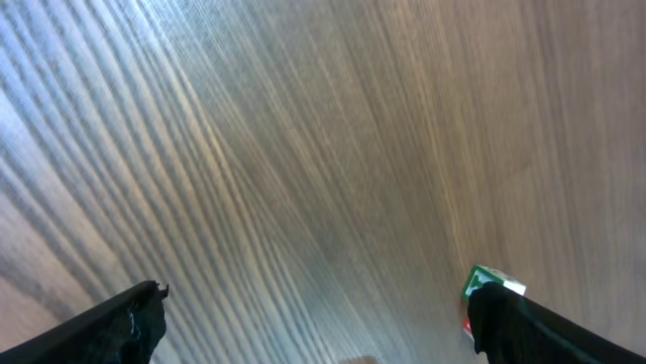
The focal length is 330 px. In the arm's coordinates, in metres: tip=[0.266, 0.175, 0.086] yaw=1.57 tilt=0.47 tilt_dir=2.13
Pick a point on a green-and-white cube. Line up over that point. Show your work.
Green-and-white cube: at (482, 274)
Where the gripper would land: (252, 206)
Offset right in the image ≈ 0.186 m
Offset up in the image ≈ -0.078 m
Image right, in the arm's axes = (cos(yaw), sin(yaw)) = (cos(1.57), sin(1.57)) = (0.001, 1.000)
Image up, in the arm's axes = (-sin(yaw), cos(yaw)) = (-1.000, 0.001)
Move = offset right * image right + offset up * image up = 0.186 * (0.001, 1.000) + (-0.078) * (-1.000, 0.001) = (0.078, 0.186) m
New position = tip + move = (0.266, 0.175) + (0.078, 0.186) = (0.344, 0.361) m
Distance to move = sqrt(0.078^2 + 0.186^2) = 0.202 m
Lined up to begin with (within 0.02 m)? 0.202 >= 0.02, so no
